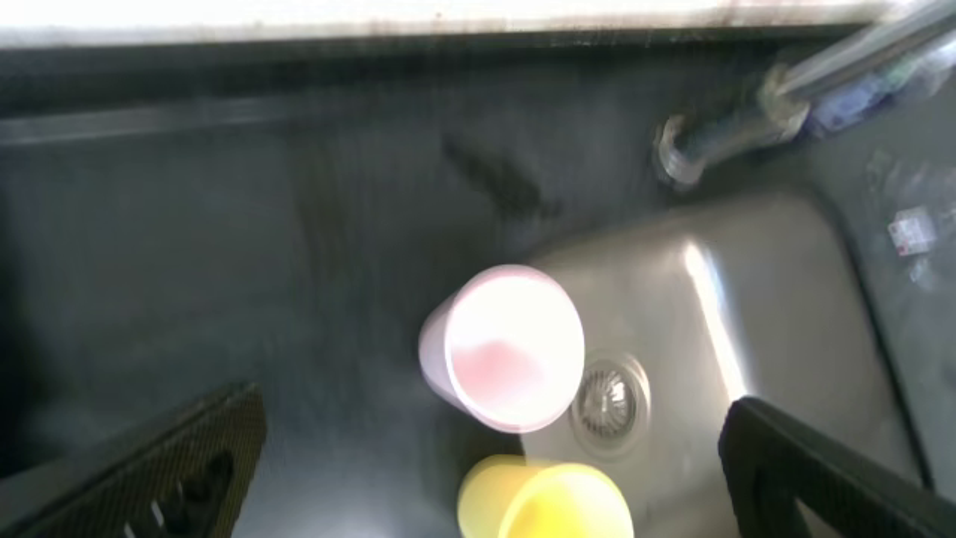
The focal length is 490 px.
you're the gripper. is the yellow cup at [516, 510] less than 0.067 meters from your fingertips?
no

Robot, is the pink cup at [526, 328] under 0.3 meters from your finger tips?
yes

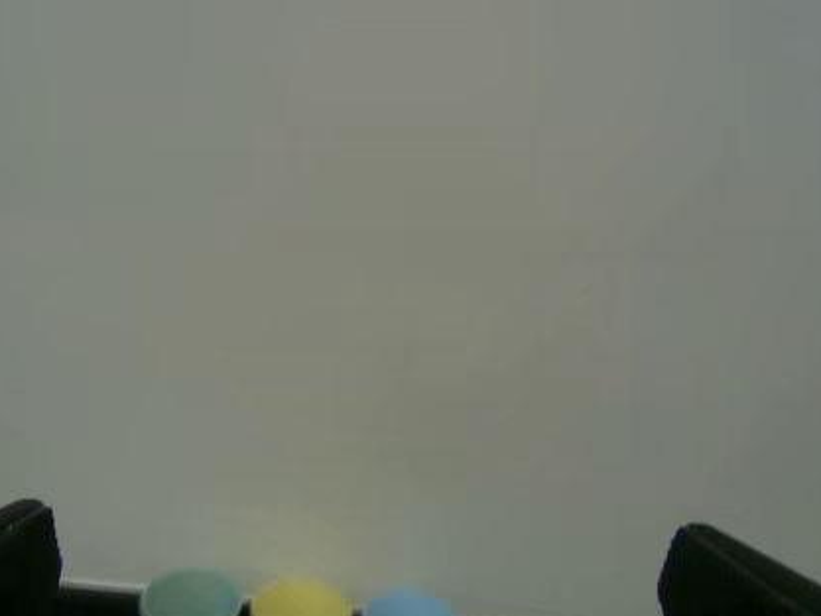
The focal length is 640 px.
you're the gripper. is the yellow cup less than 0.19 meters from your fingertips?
no

